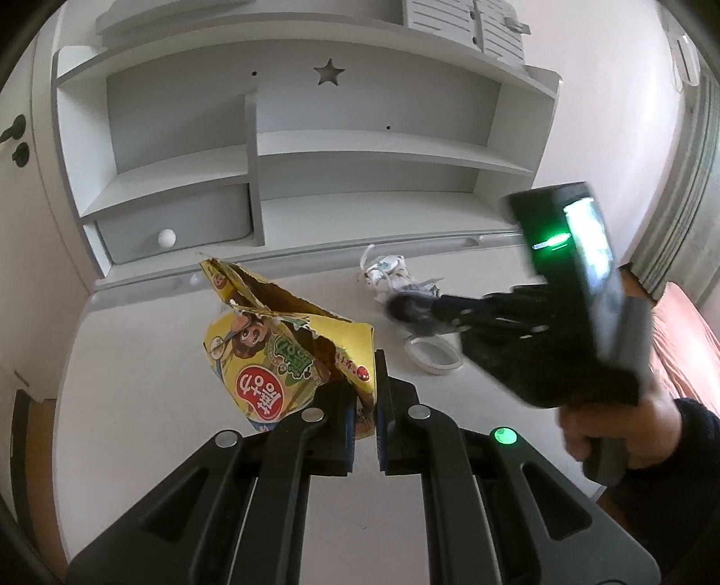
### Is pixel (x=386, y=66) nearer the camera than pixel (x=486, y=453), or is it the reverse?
Pixel (x=486, y=453).

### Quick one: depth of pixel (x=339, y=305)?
0.297 meters.

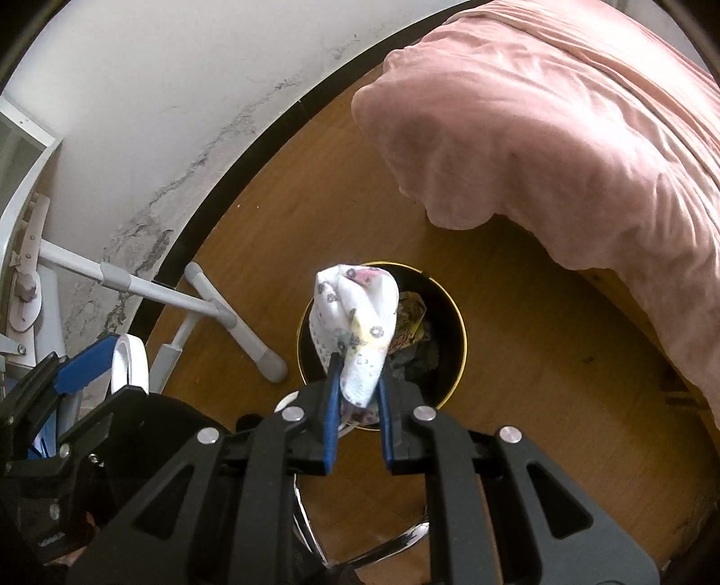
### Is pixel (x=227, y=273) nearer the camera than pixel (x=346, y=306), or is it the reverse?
Pixel (x=346, y=306).

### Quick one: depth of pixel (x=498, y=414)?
0.520 meters.

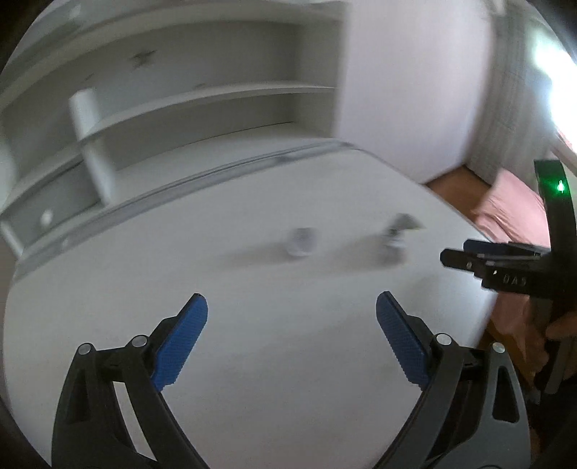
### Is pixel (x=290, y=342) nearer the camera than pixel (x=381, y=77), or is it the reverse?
Pixel (x=290, y=342).

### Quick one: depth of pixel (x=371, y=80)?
0.638 meters.

